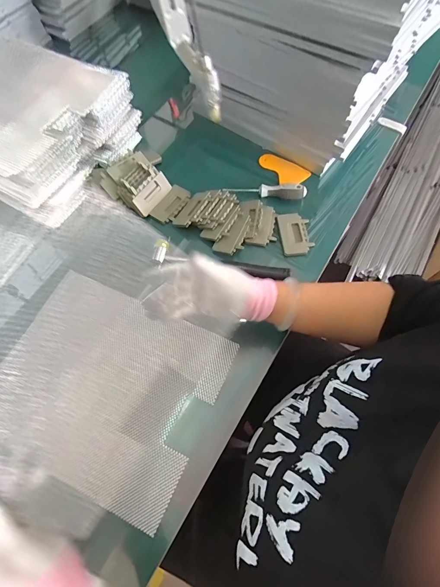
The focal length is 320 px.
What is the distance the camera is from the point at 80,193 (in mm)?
625

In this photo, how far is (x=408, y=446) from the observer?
24.5cm

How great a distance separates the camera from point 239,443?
108.8cm

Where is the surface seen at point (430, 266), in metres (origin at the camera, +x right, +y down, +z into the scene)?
(0.573, -0.075, 0.881)

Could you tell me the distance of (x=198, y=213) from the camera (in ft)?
1.927

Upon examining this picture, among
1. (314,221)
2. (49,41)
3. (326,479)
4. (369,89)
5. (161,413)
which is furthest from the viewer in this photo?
(49,41)

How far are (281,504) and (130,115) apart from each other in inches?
28.09

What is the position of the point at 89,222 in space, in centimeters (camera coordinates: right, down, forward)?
(-12.3, -6.7, 30.7)

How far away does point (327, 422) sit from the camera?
315 millimetres

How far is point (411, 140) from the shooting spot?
839 millimetres

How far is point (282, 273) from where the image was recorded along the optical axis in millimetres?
542

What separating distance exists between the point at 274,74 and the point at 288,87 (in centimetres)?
3.0

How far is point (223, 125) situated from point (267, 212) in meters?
0.250

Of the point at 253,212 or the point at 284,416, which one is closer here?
the point at 284,416

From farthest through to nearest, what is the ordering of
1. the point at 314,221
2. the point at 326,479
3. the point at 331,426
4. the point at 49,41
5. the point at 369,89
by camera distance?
the point at 49,41 → the point at 314,221 → the point at 369,89 → the point at 331,426 → the point at 326,479

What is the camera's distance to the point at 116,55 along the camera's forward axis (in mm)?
948

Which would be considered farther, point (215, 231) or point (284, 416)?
point (215, 231)

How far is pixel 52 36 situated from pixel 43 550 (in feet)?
3.662

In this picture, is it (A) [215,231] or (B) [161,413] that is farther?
(A) [215,231]

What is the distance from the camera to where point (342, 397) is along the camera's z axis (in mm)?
307

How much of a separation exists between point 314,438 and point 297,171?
522mm

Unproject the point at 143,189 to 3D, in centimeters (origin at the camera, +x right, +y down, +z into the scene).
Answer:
(-14.2, -19.4, 60.2)

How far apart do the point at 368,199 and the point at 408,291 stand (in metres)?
0.544
